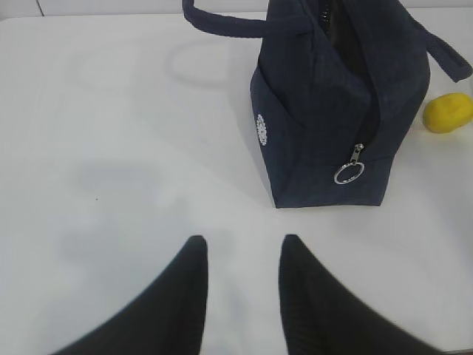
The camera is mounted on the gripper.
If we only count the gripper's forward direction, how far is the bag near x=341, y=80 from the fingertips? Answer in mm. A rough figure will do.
205

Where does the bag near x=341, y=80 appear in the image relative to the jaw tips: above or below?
above

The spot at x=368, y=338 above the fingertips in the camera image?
no

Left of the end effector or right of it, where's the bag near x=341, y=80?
right

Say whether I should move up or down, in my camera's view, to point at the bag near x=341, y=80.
up

